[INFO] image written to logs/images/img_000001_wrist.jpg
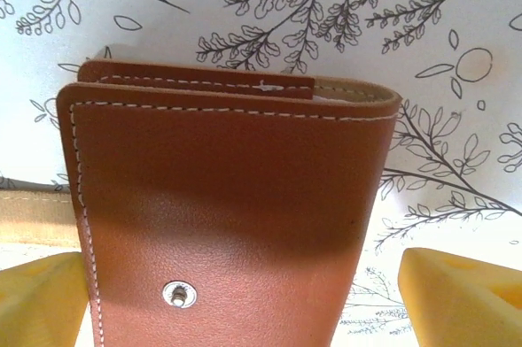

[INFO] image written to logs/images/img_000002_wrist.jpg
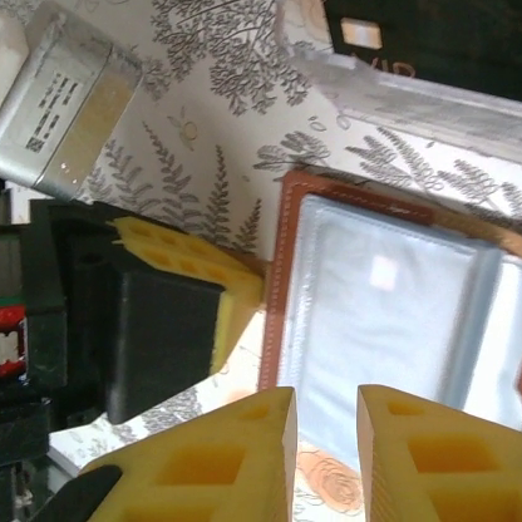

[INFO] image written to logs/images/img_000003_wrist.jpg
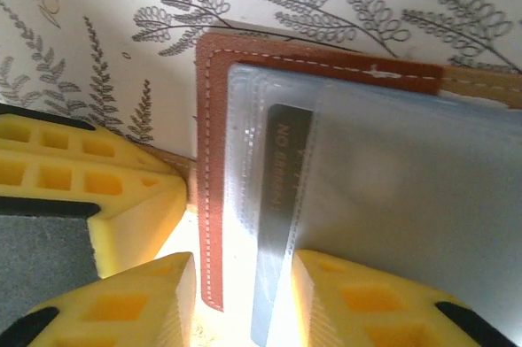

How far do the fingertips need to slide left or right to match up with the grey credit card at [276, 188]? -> 0.009 meters right
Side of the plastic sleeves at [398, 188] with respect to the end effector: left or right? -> right
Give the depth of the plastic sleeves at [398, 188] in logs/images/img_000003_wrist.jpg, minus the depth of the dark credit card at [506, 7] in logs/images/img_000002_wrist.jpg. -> -0.027 meters
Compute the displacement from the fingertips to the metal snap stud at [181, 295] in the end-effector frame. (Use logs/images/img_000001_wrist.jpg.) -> 0.017 meters left, 0.003 meters down, 0.007 meters back
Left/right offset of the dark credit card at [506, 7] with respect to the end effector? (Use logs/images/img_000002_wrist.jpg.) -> 0.039 meters right
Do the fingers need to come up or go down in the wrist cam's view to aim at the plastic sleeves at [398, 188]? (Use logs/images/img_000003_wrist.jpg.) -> up
